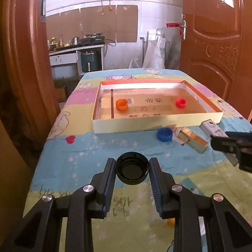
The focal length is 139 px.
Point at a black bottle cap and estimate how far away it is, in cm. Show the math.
Pixel: (132, 171)
Opposite edges: (131, 185), (133, 151)
Size in the image = √((133 - 131)² + (185 - 151)²) = 34 px
Actual size ≈ 3.1 cm
Depth = focal length · actual size / size in the image = 139 · 3.1 / 34 = 12.7 cm
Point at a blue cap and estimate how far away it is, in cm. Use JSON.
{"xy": [165, 134], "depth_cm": 26.2}
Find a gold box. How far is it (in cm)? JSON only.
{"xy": [194, 140], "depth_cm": 23.4}
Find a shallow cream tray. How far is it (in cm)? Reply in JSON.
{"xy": [157, 124], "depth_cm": 27.5}
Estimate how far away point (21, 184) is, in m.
0.157
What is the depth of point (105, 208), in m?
0.066
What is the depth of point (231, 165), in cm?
19.8
